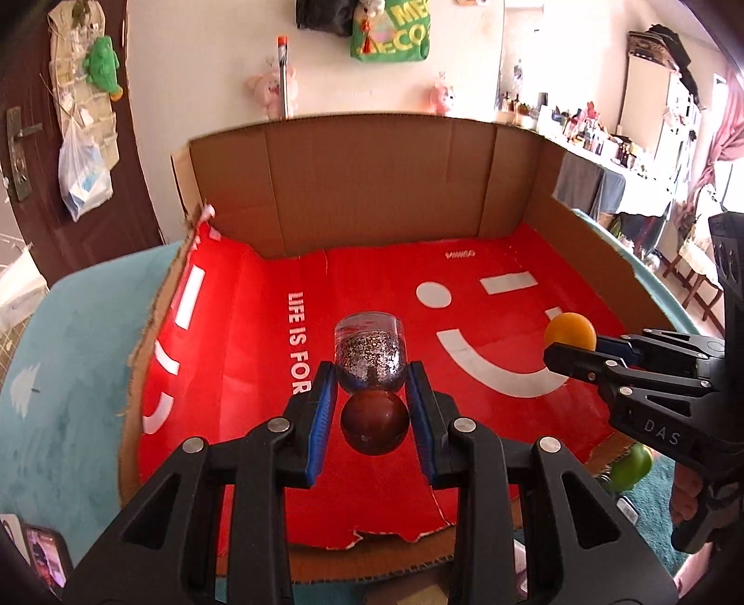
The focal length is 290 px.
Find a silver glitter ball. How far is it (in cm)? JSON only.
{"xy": [370, 343], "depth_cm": 11.1}
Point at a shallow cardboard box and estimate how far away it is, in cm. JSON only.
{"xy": [293, 187], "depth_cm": 23.4}
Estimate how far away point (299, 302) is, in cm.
23.7
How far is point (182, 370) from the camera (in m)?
0.148
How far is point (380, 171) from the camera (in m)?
0.241
